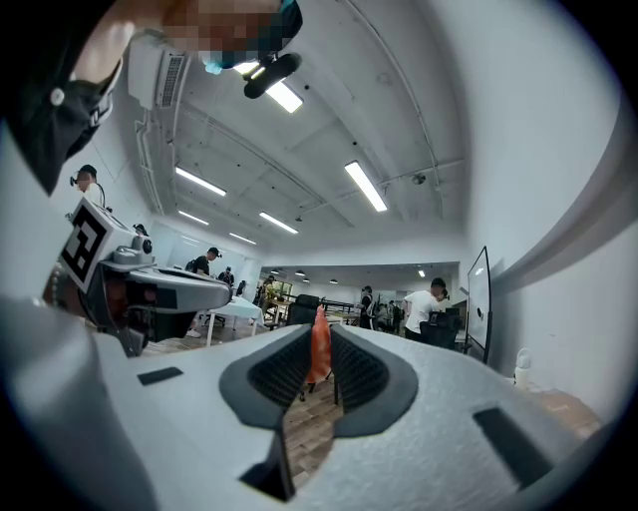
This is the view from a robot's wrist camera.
The surface at [383, 136] or the surface at [448, 194], which one's closer?
the surface at [383, 136]
farther from camera: the surface at [393, 327] or the surface at [398, 190]?
the surface at [393, 327]
From this vantage point, how far off is the surface at [213, 158]? A rough figure will do.
2.8 m
Find the depth of the surface at [324, 264]. A rough figure will do.
5.0 m
What's the range from the camera to the surface at [456, 228]? A rough figure will do.
2.5 m
Report the point-to-point distance between the surface at [448, 194] and the surface at [456, 228]. A rough figure will do.
0.9 m
How far would I have to move to get from the surface at [383, 136] to the surface at [398, 190] in a straight line? A rough figure will do.
1.0 m
